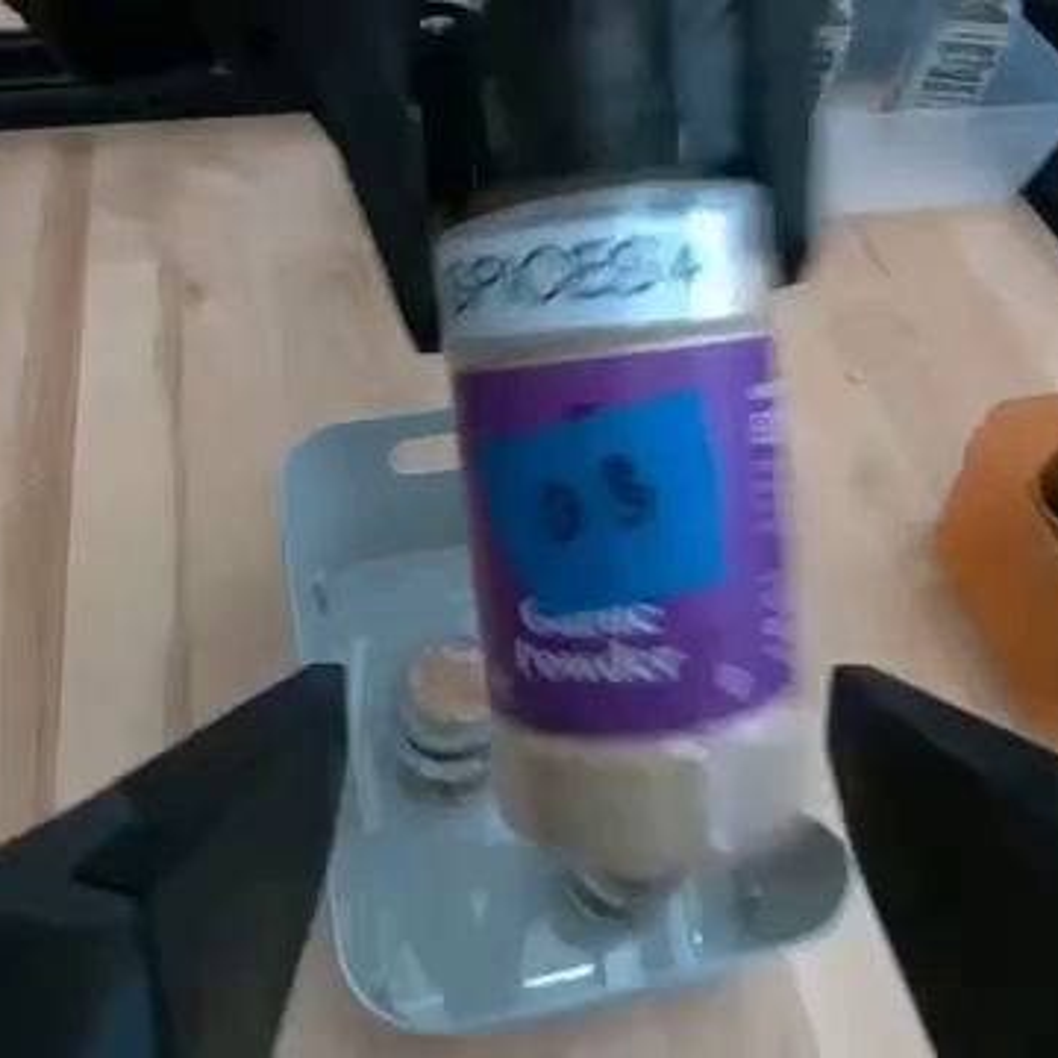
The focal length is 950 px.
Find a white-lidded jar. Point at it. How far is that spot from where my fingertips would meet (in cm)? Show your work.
Where the fingertips would meet: pixel (588, 695), depth ≈ 10.9 cm
White-lidded jar: pixel (603, 280), depth ≈ 11.5 cm
Forward = object depth - fingertip depth = 11.5 - 10.9 = 0.6 cm
Right of the fingertips ≈ 0.3 cm
Down from the fingertips ≈ -4.9 cm
Straight-line distance = √(forward² + right² + down²) = √(0.6² + 0.3² + (-4.9)²) = 4.9 cm
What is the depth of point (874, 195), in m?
0.534
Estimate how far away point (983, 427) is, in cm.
37.1
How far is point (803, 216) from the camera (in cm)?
12.6
